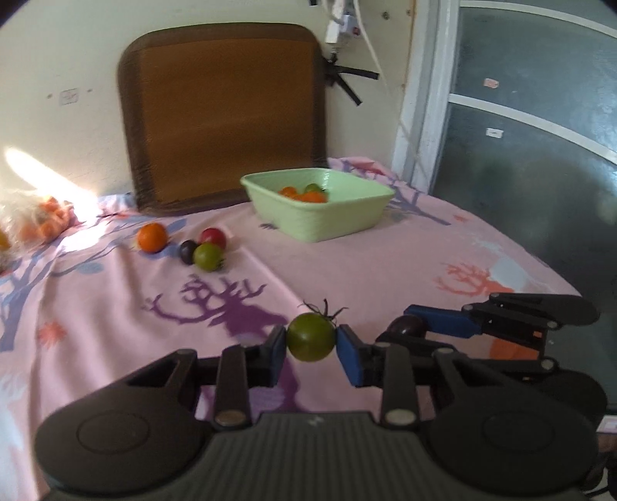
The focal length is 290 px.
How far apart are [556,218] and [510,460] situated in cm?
60.9

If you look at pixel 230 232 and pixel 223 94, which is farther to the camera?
pixel 223 94

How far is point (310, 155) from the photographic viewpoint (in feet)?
1.84

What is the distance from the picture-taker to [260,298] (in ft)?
0.79

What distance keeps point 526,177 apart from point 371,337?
0.53m

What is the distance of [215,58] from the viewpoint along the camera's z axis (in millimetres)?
365

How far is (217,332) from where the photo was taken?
20.2cm

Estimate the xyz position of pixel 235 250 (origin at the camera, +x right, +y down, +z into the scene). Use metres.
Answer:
(-0.086, -0.016, 0.303)

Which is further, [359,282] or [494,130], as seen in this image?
[494,130]

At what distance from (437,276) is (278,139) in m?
0.38

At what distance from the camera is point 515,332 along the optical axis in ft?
0.46

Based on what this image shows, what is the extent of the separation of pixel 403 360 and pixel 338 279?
191 mm

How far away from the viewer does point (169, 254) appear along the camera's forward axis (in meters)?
0.28

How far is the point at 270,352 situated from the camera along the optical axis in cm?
11.0

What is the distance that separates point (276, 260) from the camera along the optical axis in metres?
0.30

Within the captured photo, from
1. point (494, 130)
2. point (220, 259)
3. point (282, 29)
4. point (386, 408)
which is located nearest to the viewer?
point (386, 408)

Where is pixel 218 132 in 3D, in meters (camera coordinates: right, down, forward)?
(-0.167, -0.230, 0.441)

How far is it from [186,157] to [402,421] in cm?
49.5

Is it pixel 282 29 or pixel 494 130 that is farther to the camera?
pixel 494 130

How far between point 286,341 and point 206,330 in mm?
92

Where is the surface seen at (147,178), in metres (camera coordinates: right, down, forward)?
(-0.284, -0.148, 0.412)

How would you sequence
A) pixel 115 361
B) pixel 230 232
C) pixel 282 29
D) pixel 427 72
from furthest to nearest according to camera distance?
pixel 427 72 → pixel 282 29 → pixel 230 232 → pixel 115 361

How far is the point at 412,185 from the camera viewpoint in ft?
2.40
